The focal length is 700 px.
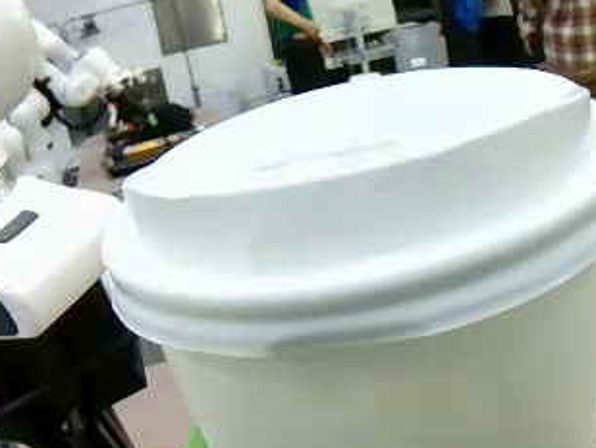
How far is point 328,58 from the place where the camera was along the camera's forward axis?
4.803 metres

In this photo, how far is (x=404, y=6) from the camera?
6.463 m

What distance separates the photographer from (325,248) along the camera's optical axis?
74 mm

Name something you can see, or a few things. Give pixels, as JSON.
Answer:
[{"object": "lid", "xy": [375, 188]}]

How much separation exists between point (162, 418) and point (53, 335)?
61.6 cm

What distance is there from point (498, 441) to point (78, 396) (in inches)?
9.72

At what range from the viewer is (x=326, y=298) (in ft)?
0.238

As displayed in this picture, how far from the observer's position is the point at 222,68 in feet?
20.598

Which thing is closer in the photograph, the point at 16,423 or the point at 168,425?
the point at 16,423

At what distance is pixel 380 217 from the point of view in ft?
0.237

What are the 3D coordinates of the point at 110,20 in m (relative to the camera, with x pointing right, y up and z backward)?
(-1.689, 1.788, -5.955)

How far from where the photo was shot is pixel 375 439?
8.3 centimetres

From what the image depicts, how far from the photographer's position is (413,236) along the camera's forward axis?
0.239ft

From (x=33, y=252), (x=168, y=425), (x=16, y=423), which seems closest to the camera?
(x=33, y=252)

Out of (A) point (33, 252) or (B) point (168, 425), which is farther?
(B) point (168, 425)

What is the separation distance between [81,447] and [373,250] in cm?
26.5

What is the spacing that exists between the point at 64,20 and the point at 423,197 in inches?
252.84

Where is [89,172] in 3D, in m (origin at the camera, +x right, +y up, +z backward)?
(-0.711, 0.170, -2.326)
